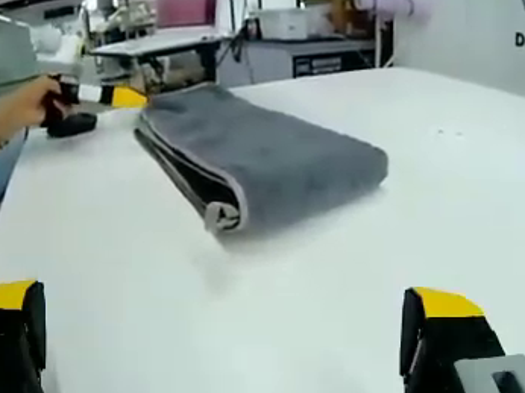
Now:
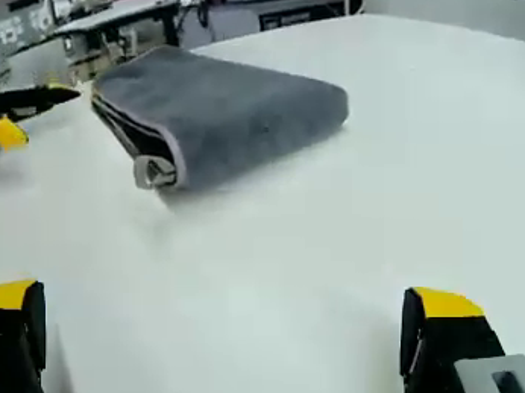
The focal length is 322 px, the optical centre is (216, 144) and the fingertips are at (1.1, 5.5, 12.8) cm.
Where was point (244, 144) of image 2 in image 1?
[300, 198]
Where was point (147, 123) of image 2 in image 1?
[210, 168]
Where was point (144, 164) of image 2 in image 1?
[215, 211]
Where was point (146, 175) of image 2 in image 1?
[215, 220]
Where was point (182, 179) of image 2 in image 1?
[244, 224]
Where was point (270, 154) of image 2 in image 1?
[320, 207]
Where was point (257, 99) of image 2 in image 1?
[309, 155]
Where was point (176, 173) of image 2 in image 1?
[239, 219]
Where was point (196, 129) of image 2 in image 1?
[260, 181]
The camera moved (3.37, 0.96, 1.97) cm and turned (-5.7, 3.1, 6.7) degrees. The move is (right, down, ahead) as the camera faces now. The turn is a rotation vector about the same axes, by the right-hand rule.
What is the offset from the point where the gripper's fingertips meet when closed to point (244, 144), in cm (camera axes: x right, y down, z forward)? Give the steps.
Same point in image 1: (300, 198)
Lens distortion: small
Corrected for the turn = (300, 198) rotated by (5.7, -3.1, -6.7) degrees = (285, 156)
Parallax in x = 285 − 244 = 41 px
Pixels from centre = 285 − 216 = 69 px
Depth = (focal length × move right − pixels from centre × move ahead) / parallax = (322 × 3.37 − 69 × 1.97) / 41 = (1085.14 − 135.93) / 41 = 949.21 / 41 = 23.2 cm
Right of the camera = (x − centre x) × depth / focal length = (244 − 216) × 23.2 / 322 = 2.0 cm
Down from the camera = (y − centre y) × depth / focal length = (144 − 144) × 23.2 / 322 = 0.0 cm
Offset = (right, down, depth) − fingertips = (2.0, 0.0, 23.2) − (1.1, 5.5, 12.8) = (0.9, -5.5, 10.4) cm
If I closed now, would that point be between the fingertips? no
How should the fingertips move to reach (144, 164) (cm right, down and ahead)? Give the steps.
Same point in image 1: (215, 211)
Lens distortion: small
Corrected for the turn = (215, 211) rotated by (5.7, -3.1, -6.7) degrees = (204, 179)
Parallax in x = 204 − 144 = 60 px
Pixels from centre = 204 − 216 = -12 px
Depth = (focal length × move right − pixels from centre × move ahead) / parallax = (322 × 3.37 − (-12) × 1.97) / 60 = (1085.14 − (-23.64)) / 60 = 1108.78 / 60 = 18.5 cm
Right of the camera = (x − centre x) × depth / focal length = (144 − 216) × 18.5 / 322 = -4.1 cm
Down from the camera = (y − centre y) × depth / focal length = (164 − 144) × 18.5 / 322 = 1.1 cm
Offset = (right, down, depth) − fingertips = (-4.1, 1.1, 18.5) − (1.1, 5.5, 12.8) = (-5.2, -4.4, 5.7) cm
If I closed now, would that point be between the fingertips? no
